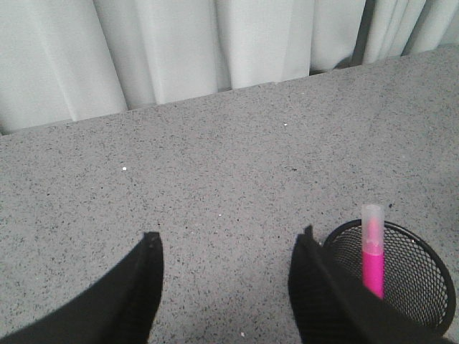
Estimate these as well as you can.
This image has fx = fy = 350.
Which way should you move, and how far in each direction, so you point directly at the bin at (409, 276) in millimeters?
right 135, down 103

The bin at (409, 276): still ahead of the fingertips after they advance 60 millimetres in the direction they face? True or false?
true

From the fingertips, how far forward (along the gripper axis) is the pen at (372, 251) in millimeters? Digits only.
83

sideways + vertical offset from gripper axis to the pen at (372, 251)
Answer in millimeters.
right 88, down 57

